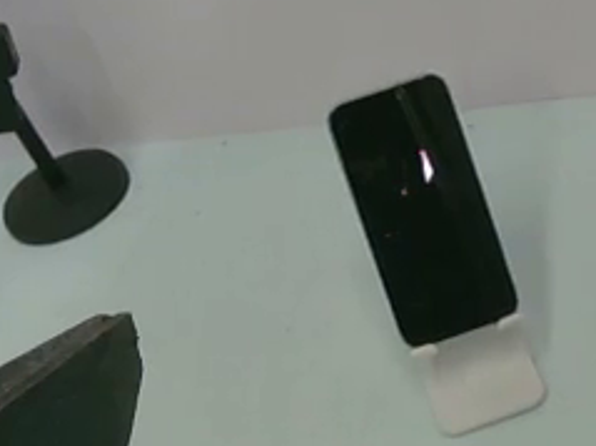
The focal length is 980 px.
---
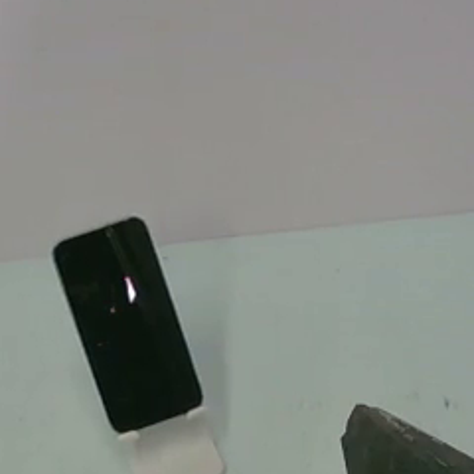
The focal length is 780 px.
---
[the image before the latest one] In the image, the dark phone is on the right.
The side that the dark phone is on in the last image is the left.
